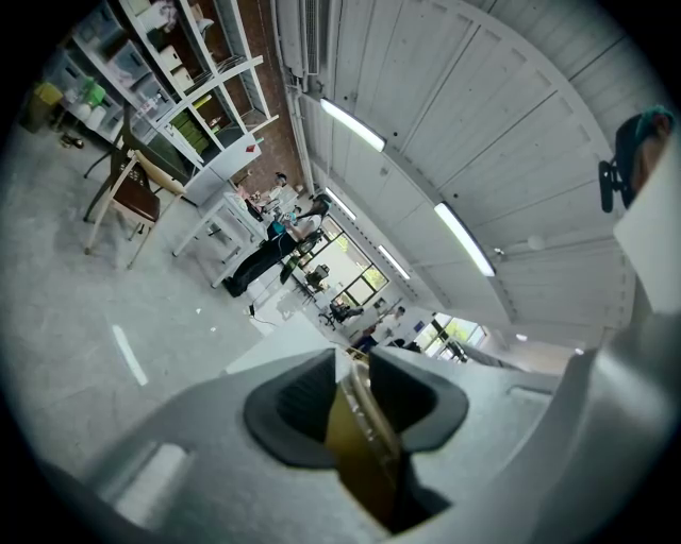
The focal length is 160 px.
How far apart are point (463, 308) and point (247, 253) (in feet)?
14.950

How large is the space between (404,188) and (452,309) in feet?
10.753

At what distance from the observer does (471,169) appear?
133.7 centimetres

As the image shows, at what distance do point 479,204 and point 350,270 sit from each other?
11.949ft

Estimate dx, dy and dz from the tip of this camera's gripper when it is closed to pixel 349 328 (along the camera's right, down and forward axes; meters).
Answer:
(0.074, 1.704, 4.582)

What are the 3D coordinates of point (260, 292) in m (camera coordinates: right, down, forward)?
(-1.389, 0.352, 2.386)

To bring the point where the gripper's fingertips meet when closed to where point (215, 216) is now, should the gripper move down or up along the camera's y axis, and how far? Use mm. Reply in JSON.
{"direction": "up", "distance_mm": 559}

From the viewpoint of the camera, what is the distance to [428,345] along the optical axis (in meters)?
4.711

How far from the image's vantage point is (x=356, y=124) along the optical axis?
1.624 meters

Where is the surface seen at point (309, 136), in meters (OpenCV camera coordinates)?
(-0.925, -3.306, 3.215)

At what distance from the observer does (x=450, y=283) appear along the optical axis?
3341 millimetres

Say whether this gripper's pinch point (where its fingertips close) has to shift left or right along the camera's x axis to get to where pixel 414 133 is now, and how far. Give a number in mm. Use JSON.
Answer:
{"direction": "right", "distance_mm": 821}

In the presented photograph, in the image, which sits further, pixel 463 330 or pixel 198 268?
pixel 463 330

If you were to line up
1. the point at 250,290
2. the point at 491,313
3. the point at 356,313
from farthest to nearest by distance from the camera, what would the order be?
the point at 356,313, the point at 491,313, the point at 250,290

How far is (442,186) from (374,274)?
3.244 meters

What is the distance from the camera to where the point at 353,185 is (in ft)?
11.865

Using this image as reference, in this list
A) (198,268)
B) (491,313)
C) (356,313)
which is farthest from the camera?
(356,313)

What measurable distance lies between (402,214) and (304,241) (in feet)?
7.249

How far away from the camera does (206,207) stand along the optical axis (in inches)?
86.63

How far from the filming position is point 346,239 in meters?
4.826

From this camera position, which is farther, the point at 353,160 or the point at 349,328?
the point at 349,328

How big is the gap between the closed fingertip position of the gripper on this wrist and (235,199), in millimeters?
1798

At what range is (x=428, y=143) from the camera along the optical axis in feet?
4.996

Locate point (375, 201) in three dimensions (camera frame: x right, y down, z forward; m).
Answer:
(0.638, -1.578, 3.442)

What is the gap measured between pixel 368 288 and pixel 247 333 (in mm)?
3743

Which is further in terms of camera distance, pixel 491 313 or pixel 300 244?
pixel 491 313

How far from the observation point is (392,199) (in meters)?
2.929
